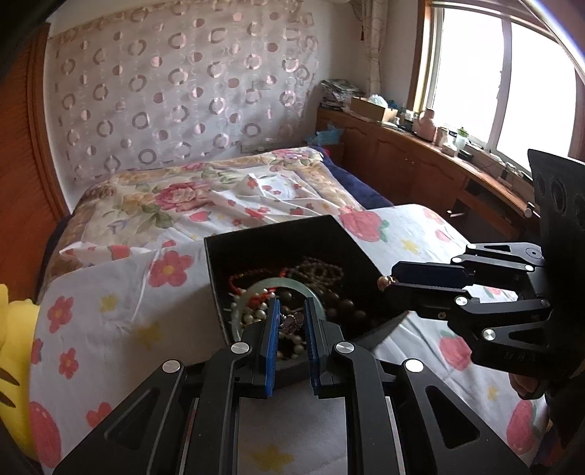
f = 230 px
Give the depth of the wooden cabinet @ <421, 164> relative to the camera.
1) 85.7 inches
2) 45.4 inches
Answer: 2
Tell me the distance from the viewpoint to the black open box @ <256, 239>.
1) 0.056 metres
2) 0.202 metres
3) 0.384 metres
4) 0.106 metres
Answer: 2
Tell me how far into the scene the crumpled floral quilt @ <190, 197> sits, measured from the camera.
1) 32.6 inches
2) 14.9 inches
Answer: 1
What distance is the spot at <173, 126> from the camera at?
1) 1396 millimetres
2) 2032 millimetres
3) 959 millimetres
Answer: 1
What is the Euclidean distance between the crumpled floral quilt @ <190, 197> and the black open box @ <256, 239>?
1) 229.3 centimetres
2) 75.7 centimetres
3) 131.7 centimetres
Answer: 2
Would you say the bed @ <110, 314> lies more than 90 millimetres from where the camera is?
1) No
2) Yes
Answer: 2
